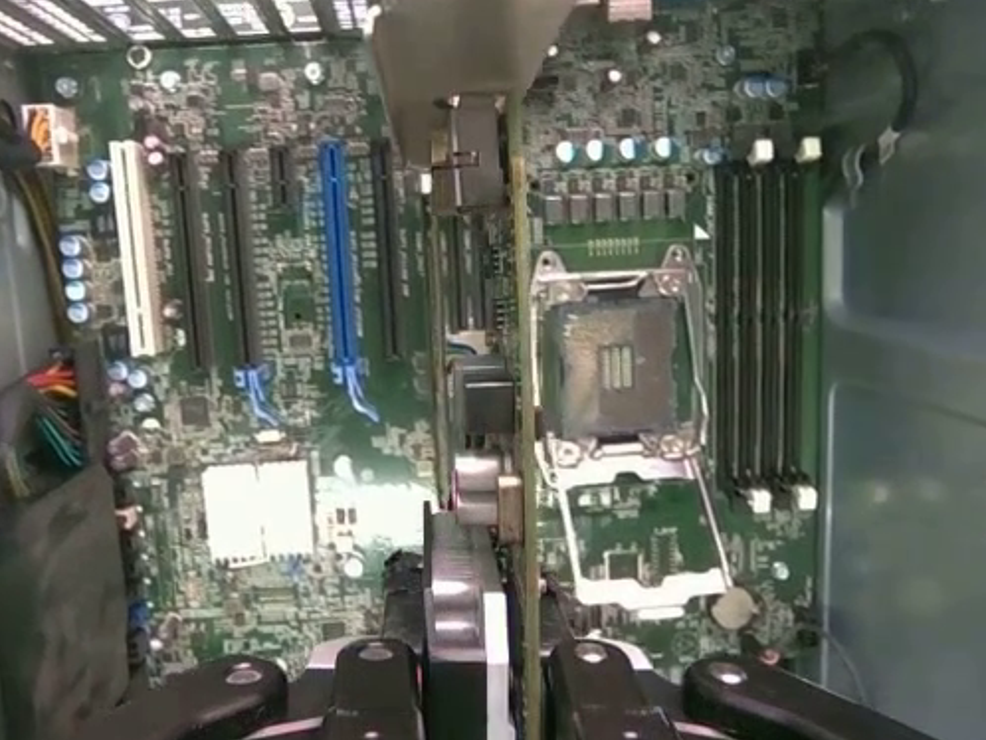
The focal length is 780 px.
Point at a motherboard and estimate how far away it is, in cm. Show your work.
Pixel: (248, 238)
Edge pixels: (109, 385), (811, 322)
Apparent size = sqrt((811 - 109)^2 + (385 - 322)^2) = 705 px
Actual size ≈ 30.1 cm
Depth = focal length * actual size / apparent size = 780 * 30.1 / 705 = 33.3 cm
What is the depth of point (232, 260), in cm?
32.5
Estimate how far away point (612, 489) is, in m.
0.344
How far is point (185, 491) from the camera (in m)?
0.337
